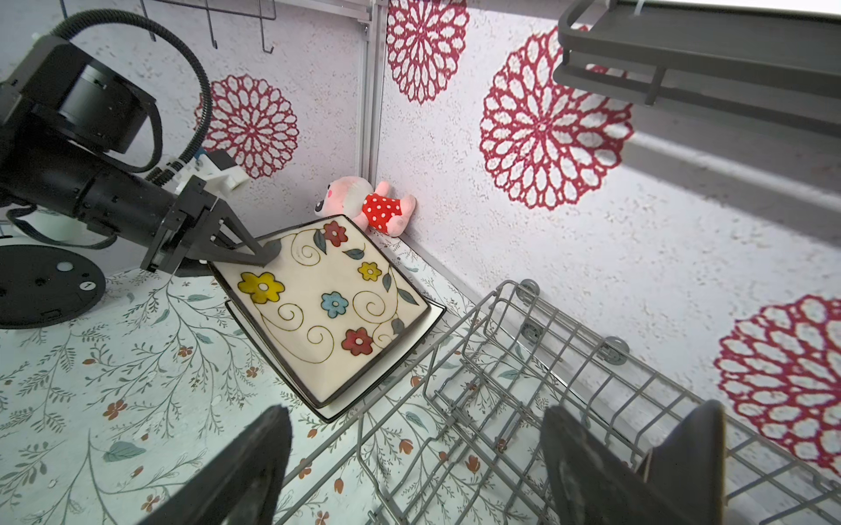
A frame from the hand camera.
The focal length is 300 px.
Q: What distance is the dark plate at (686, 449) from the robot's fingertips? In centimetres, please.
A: 16.5
